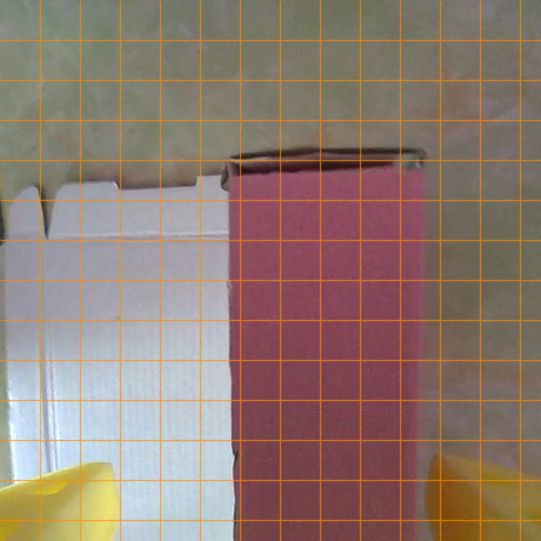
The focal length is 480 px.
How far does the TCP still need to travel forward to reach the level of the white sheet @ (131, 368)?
12.4 centimetres.

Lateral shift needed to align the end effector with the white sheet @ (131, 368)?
6.5 centimetres to the left.

